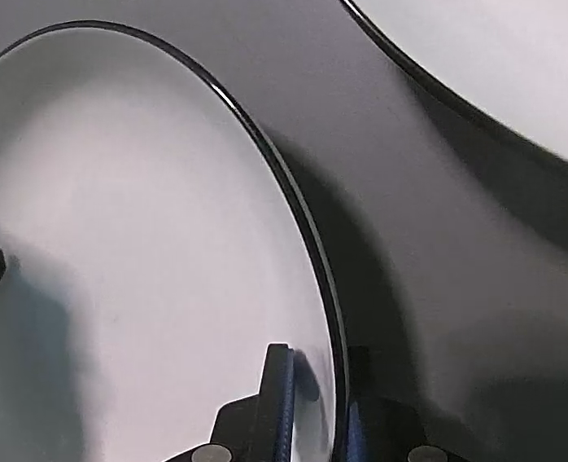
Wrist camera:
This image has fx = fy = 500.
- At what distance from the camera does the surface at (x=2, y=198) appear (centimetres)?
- Looks like 15.9 centimetres.
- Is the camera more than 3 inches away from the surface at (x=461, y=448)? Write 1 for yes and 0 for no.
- 1
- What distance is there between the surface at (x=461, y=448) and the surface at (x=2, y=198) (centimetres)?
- I get 16.7 centimetres.
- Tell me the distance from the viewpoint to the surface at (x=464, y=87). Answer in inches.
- It's about 3.3 inches away.
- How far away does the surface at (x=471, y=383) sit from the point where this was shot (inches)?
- I'd say 4.6 inches.
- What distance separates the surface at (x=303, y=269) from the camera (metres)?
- About 0.113 metres.
